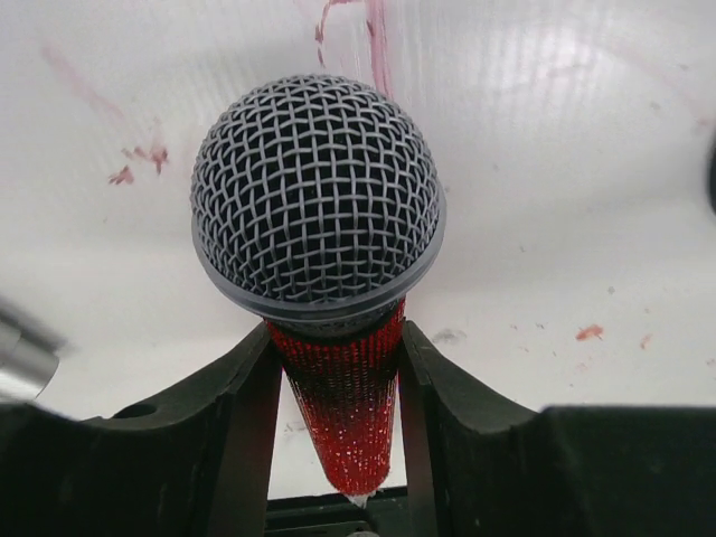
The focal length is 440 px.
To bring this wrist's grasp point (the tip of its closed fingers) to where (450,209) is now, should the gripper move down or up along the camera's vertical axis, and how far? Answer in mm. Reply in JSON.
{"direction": "up", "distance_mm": 43}

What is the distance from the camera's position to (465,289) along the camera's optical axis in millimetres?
195

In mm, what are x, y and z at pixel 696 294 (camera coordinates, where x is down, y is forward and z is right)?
(10, 206, 160)

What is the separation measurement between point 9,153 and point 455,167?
0.150m

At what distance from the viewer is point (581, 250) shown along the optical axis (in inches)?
7.23

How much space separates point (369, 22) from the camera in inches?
4.84

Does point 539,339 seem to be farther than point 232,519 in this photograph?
Yes

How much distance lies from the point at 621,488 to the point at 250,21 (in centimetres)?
13.4

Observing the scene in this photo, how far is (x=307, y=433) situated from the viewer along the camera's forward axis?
27.2 centimetres

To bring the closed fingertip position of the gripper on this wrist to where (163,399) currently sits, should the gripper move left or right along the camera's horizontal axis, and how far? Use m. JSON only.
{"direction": "left", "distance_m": 0.031}

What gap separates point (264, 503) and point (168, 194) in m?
0.109

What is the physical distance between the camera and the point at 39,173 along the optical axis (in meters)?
0.148

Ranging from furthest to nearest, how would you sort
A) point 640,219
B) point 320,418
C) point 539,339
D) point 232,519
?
point 539,339, point 640,219, point 320,418, point 232,519

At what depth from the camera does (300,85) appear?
84 mm

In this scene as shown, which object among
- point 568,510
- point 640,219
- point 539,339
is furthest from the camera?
point 539,339

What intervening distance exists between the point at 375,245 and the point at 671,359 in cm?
23.9

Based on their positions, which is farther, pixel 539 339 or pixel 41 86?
pixel 539 339

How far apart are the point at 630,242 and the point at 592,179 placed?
41 millimetres

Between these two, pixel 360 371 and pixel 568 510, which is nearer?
pixel 568 510

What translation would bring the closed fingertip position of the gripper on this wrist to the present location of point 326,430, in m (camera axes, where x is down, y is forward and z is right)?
(0.036, 0.003, -0.006)

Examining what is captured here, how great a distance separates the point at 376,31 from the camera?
0.408 ft

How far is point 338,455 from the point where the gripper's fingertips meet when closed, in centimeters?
5.4

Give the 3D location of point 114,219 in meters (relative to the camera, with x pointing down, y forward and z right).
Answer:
(-0.020, 0.162, -0.092)

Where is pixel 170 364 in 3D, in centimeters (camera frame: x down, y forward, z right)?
(4.5, 22.0, -9.6)

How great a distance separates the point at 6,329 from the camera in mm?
185

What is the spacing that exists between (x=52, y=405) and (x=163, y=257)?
0.137 meters

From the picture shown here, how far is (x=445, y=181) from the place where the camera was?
0.520ft
